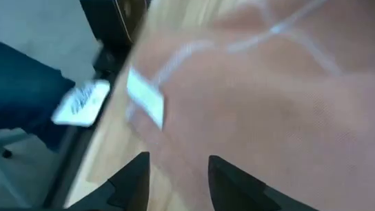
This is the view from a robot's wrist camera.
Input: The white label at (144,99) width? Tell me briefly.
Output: The white label at (144,99): about 17 mm.
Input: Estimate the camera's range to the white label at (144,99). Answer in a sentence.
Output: It's 161 mm away.
